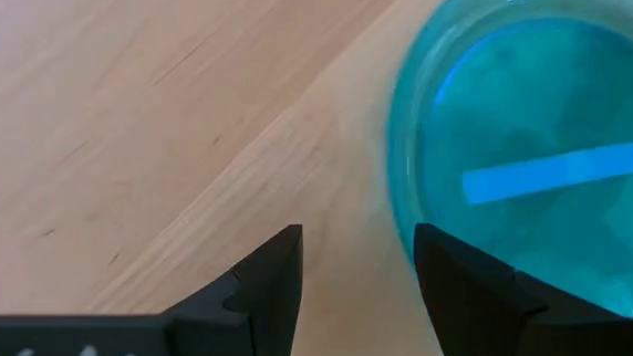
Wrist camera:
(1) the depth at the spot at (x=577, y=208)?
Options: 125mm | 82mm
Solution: 125mm
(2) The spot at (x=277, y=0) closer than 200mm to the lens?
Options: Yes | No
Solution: Yes
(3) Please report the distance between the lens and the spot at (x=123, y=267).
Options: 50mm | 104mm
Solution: 104mm
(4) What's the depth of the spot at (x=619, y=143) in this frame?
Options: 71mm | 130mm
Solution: 130mm
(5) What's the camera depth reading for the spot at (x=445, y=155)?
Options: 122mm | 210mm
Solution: 122mm
